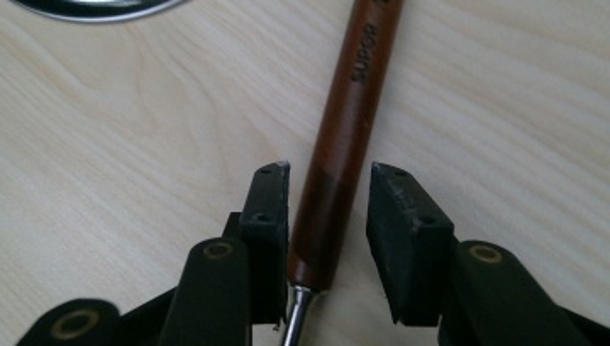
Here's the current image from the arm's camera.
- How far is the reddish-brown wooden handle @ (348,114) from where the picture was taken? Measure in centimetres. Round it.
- 13 centimetres
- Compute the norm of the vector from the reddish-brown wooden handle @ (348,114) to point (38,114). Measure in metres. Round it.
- 0.12 metres
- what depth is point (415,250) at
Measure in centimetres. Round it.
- 7 centimetres
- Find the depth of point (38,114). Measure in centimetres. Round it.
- 14 centimetres
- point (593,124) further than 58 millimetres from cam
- yes
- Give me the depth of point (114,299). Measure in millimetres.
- 131 millimetres
